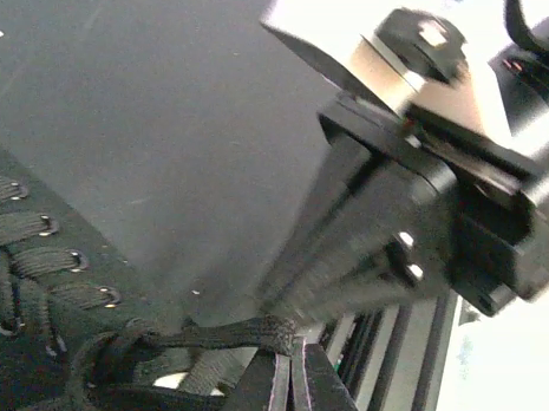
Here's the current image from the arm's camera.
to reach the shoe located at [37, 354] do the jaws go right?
No.
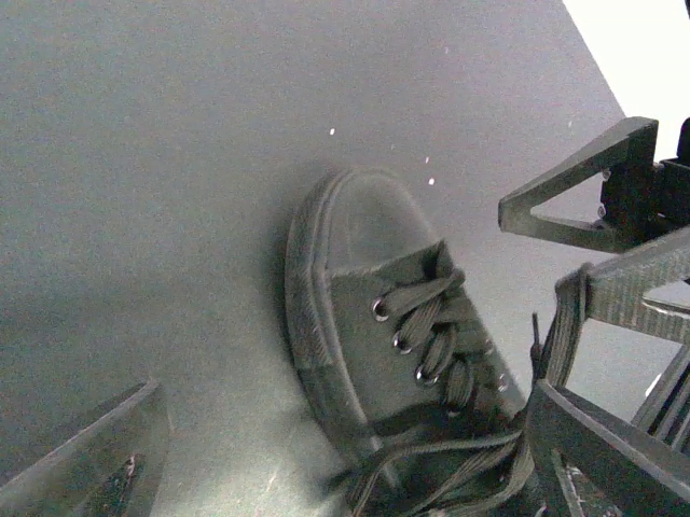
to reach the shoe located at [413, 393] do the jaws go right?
Yes.
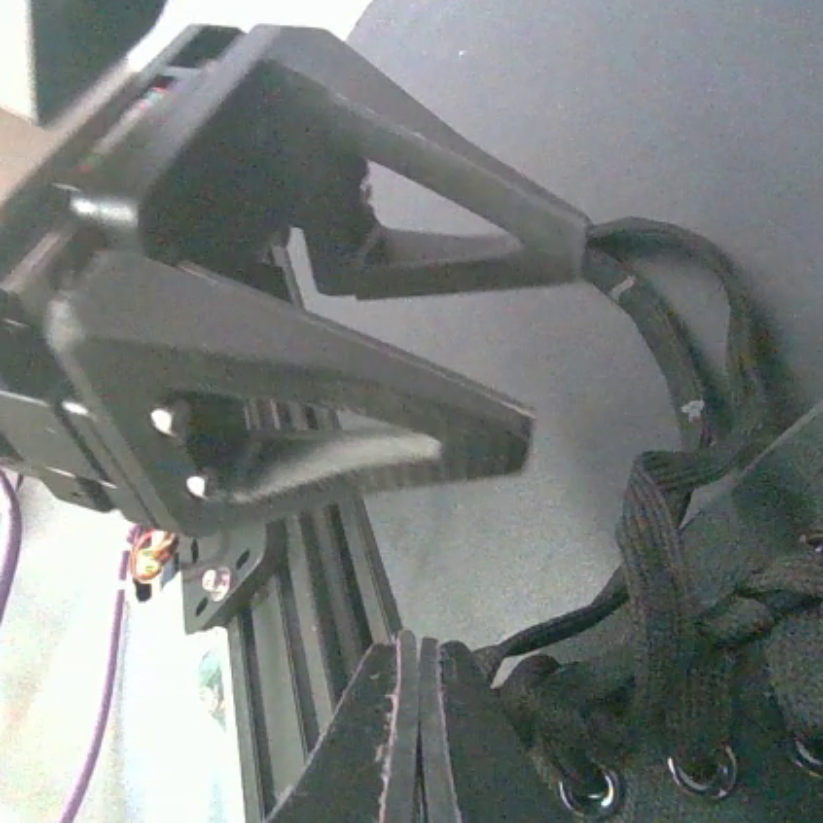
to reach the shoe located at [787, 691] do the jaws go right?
Yes.
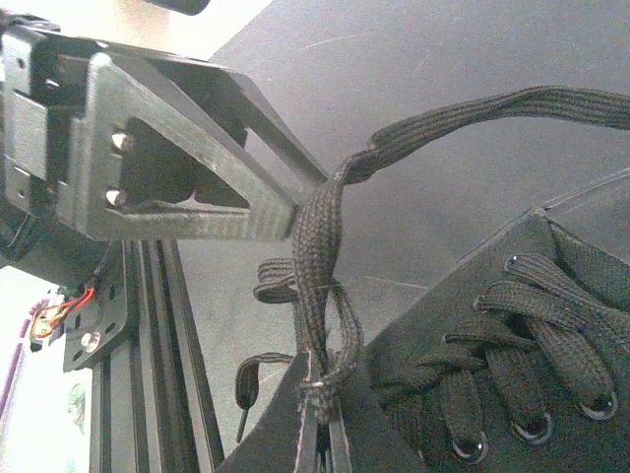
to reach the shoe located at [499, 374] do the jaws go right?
Yes.
